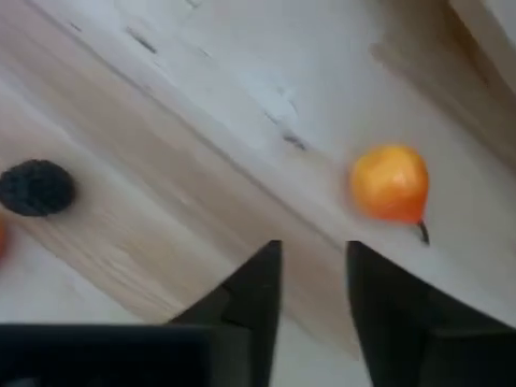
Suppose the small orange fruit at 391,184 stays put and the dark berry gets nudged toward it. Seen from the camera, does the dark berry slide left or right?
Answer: right
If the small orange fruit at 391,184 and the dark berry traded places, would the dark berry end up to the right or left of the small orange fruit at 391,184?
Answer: right
